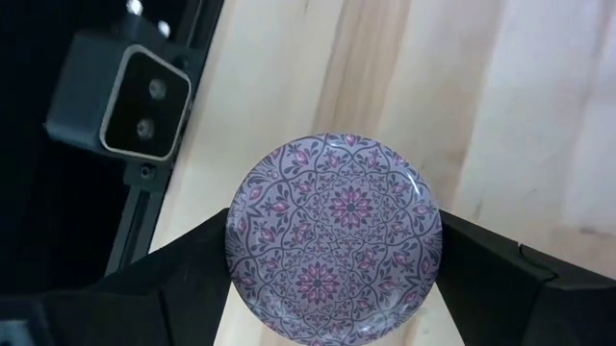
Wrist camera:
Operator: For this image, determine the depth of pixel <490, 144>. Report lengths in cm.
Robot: Approximately 14.5 cm.
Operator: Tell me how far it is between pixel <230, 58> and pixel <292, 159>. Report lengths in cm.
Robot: Approximately 10.4 cm.
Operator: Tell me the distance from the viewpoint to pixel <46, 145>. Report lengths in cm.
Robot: Approximately 17.4 cm.
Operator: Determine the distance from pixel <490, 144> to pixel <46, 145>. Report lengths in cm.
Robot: Approximately 23.2 cm.
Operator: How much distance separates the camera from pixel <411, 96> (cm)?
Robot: Approximately 15.1 cm.
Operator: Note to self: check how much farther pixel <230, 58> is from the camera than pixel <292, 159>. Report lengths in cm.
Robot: Approximately 8.0 cm.
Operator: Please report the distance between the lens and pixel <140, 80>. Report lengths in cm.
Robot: Approximately 12.3 cm.
